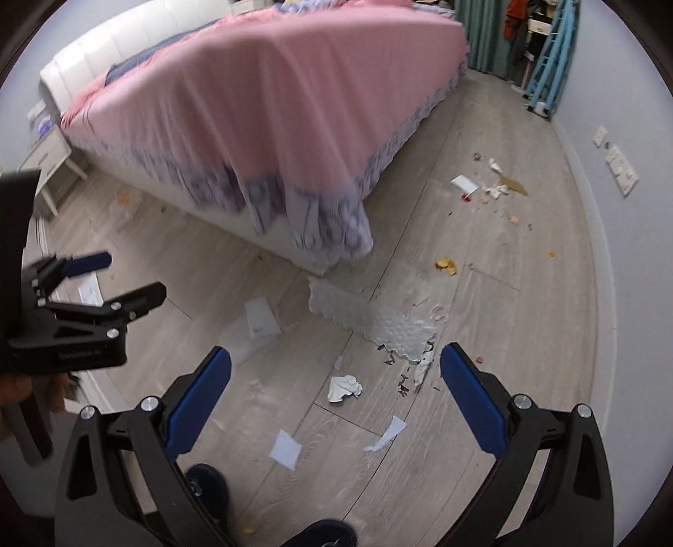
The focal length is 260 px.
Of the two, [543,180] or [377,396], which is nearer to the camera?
[377,396]

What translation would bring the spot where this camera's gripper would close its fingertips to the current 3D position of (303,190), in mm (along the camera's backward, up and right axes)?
(-157, 139, -37)

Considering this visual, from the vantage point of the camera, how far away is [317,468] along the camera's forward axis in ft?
1.250

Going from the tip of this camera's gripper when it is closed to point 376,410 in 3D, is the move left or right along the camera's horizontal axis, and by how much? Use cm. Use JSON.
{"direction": "right", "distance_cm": 7.7}

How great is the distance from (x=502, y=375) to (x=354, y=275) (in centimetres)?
39.6

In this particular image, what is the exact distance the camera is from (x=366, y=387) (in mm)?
450

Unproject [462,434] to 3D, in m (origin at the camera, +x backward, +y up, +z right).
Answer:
(-0.387, -0.302, 0.250)

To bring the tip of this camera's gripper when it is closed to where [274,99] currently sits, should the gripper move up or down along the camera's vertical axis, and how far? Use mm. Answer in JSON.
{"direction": "up", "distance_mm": 219}

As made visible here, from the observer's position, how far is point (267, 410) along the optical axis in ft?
1.434

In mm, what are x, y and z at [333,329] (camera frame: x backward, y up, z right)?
(-500, -100, 0)

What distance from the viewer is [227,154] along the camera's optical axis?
26.8 cm

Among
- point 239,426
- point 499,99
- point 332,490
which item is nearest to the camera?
point 332,490

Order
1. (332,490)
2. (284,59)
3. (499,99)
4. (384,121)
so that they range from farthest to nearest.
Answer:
1. (499,99)
2. (384,121)
3. (332,490)
4. (284,59)

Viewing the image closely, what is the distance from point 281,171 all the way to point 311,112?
0.260 ft

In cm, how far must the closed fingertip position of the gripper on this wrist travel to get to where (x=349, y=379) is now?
36.4

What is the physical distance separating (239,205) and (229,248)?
262mm

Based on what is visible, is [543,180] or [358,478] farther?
[543,180]

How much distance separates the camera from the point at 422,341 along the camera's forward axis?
1.589ft

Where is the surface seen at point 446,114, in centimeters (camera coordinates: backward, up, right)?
(-93.8, 76.3, 52.0)

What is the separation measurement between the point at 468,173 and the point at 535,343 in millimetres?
565

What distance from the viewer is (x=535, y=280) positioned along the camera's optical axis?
20.78 inches

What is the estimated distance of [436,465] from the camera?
364 millimetres

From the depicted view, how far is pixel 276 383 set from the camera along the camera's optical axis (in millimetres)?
457

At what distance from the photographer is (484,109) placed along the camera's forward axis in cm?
100.0

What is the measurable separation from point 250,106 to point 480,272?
0.576 meters

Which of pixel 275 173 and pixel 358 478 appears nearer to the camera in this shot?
pixel 275 173

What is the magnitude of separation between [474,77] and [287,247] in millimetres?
2125
